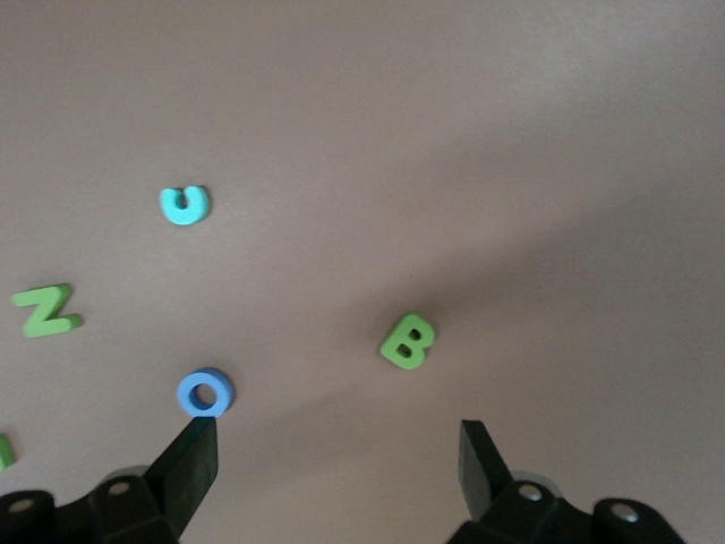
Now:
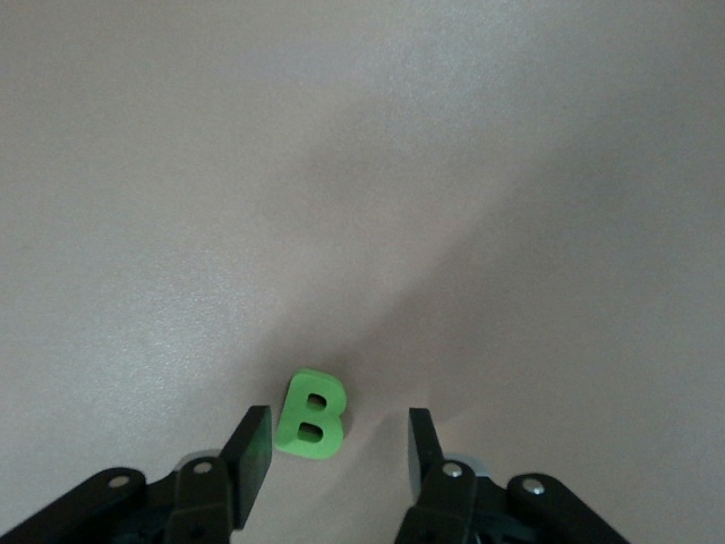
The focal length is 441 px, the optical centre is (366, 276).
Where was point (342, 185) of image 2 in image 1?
[480, 208]
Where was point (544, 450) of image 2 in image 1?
[538, 414]
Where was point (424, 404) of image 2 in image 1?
[476, 359]
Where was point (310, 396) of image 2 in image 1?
[413, 329]
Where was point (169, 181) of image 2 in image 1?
[375, 168]
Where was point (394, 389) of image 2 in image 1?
[462, 343]
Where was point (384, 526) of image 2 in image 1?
[422, 422]
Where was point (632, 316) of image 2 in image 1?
[628, 354]
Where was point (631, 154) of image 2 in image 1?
[672, 253]
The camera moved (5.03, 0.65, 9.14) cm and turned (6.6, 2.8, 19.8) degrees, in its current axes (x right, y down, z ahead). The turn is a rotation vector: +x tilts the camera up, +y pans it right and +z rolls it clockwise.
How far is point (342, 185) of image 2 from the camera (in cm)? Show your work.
Match in image 1: (480, 208)
Lens distortion: small
Without the rotation = (480, 208) rotated by (-6.6, -2.8, -19.8) degrees = (436, 229)
Disparity in x = 436 − 342 = 94 px
Pixels from centre = 436 − 366 = 70 px
Depth = (focal length × move right − pixels from centre × move ahead) / disparity = (441 × 5.03 − 70 × 9.14) / 94 = (2218.23 − 639.8) / 94 = 1578.43 / 94 = 16.8 cm
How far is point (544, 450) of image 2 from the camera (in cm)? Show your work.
Match in image 1: (538, 414)
Lens distortion: small
Without the rotation = (538, 414) rotated by (-6.6, -2.8, -19.8) degrees = (565, 402)
Disparity in y = 402 − 450 = -48 px
Pixels from centre = 402 − 276 = 126 px
Depth = (focal length × move down − pixels from centre × move ahead) / disparity = (441 × 0.65 − 126 × 9.14) / (-48) = (286.65 − 1151.64) / (-48) = -864.99 / (-48) = 18.0 cm
